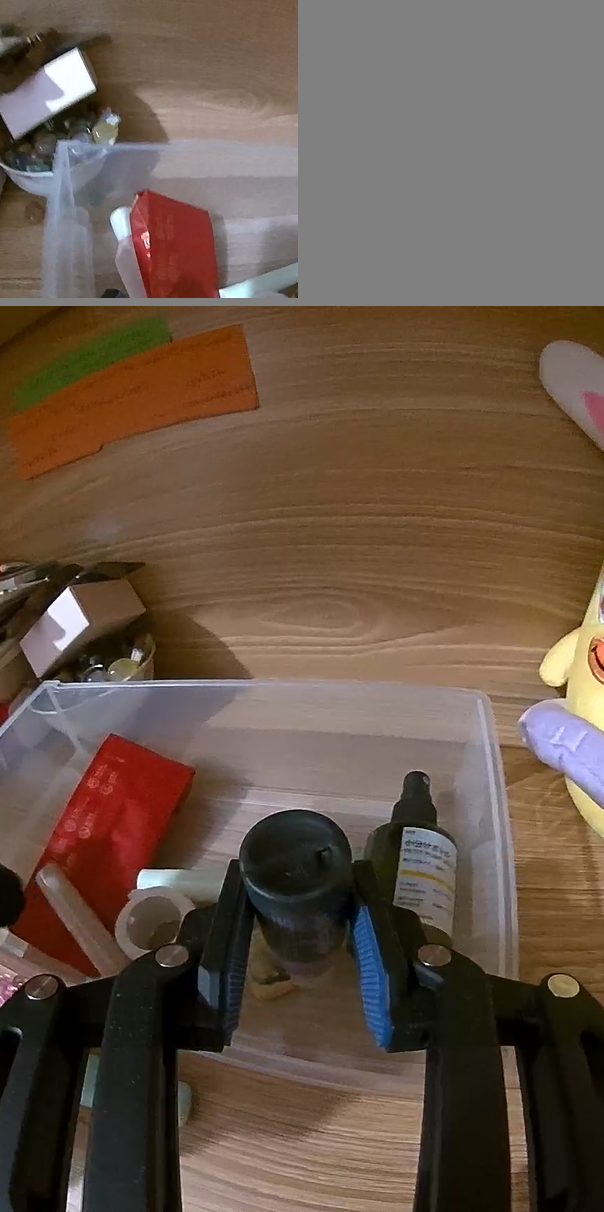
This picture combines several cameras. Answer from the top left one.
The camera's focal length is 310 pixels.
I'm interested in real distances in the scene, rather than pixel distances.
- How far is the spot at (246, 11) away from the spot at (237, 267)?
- 23 cm.
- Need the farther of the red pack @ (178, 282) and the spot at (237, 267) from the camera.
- The spot at (237, 267).
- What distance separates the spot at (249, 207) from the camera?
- 25 cm.
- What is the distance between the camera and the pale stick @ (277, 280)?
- 19 cm.
